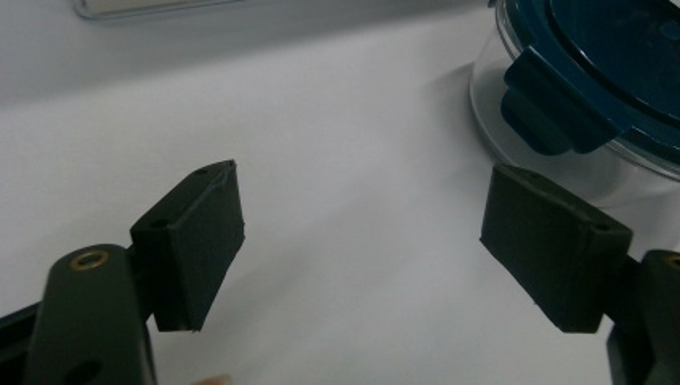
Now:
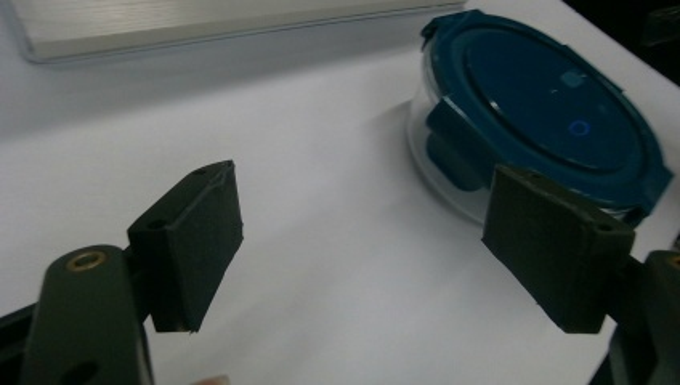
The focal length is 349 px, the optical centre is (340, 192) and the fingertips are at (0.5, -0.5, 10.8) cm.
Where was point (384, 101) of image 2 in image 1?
[442, 64]
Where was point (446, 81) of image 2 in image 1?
[530, 29]
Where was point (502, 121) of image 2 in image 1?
[593, 72]
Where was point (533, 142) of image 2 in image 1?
[630, 95]
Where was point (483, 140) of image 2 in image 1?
[573, 93]
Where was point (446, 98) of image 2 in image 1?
[531, 48]
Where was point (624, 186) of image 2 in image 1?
out of view
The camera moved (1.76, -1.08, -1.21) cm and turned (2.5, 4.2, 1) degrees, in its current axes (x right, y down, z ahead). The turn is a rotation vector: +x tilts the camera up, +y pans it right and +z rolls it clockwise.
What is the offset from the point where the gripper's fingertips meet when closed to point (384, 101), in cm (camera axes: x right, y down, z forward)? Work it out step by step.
In image 1: (442, 64)
Lens distortion: small
Corrected for the turn = (442, 64) rotated by (-2.5, -4.2, -1) degrees = (411, 82)
Disparity in x = 411 − 384 = 27 px
Pixels from centre = 411 − 340 = 71 px
Depth = (focal length × move right − pixels from centre × move ahead) ÷ disparity = (349 × 1.76 − 71 × (-1.21)) ÷ 27 = (614.24 − (-85.91)) ÷ 27 = 700.15 ÷ 27 = 25.9 cm
Right of the camera = (x − centre x) × depth ÷ focal length = (384 − 340) × 25.9 ÷ 349 = 3.3 cm
Down from the camera = (y − centre y) × depth ÷ focal length = (101 − 192) × 25.9 ÷ 349 = -6.8 cm
From the fingertips = (right, down, depth) − fingertips = (3.3, -6.8, 25.9) − (0.5, -0.5, 10.8) = (2.8, -6.3, 15.1) cm
Between the fingers? no
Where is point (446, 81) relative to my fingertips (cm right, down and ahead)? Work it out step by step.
In image 1: (530, 29)
Lens distortion: small
Corrected for the turn = (530, 29) rotated by (-2.5, -4.2, -1) degrees = (492, 50)
Disparity in x = 492 − 446 = 46 px
Pixels from centre = 492 − 340 = 152 px
Depth = (focal length × move right − pixels from centre × move ahead) ÷ disparity = (349 × 1.76 − 152 × (-1.21)) ÷ 46 = (614.24 − (-183.92)) ÷ 46 = 798.16 ÷ 46 = 17.4 cm
Right of the camera = (x − centre x) × depth ÷ focal length = (446 − 340) × 17.4 ÷ 349 = 5.3 cm
Down from the camera = (y − centre y) × depth ÷ focal length = (81 − 192) × 17.4 ÷ 349 = -5.5 cm
From the fingertips = (right, down, depth) − fingertips = (5.3, -5.5, 17.4) − (0.5, -0.5, 10.8) = (4.8, -5.0, 6.6) cm
Between the fingers? no
